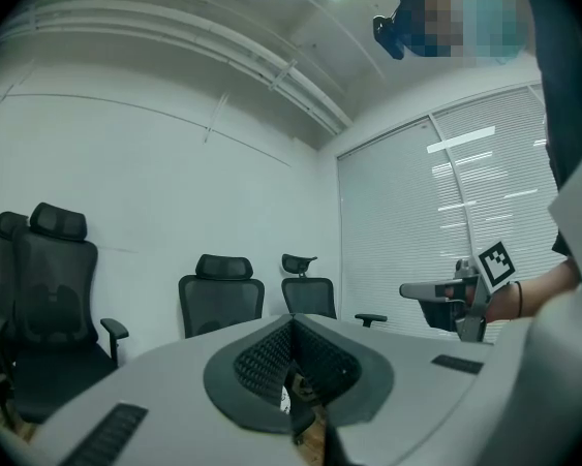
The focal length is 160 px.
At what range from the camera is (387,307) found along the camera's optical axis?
1061 mm

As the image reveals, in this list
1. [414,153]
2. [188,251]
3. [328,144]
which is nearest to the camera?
[188,251]

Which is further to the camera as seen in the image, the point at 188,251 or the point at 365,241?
the point at 365,241

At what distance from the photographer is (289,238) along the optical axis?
4.754 ft

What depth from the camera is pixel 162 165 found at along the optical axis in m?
0.839

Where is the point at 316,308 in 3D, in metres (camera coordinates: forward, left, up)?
(1.099, -0.197, -0.571)

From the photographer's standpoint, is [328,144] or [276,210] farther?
[328,144]

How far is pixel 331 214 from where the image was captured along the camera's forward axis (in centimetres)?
163.1

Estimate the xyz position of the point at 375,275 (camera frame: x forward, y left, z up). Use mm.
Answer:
(1194, -713, -352)

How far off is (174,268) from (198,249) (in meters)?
0.199

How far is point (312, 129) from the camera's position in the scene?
2.004 meters

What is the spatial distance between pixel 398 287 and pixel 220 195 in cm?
153.0

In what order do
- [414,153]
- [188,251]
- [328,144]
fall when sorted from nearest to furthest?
[188,251], [414,153], [328,144]

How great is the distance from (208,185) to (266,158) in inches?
25.33

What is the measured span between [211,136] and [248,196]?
0.600m

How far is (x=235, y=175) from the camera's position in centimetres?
119.4

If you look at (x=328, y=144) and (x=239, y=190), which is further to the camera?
(x=328, y=144)

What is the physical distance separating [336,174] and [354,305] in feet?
4.493

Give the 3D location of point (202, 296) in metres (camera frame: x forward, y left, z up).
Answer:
(0.769, 0.501, -0.354)

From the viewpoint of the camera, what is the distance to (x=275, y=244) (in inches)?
52.72

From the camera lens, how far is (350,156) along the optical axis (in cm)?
156.6

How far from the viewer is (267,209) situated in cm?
134.0

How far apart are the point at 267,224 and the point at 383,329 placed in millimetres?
1304
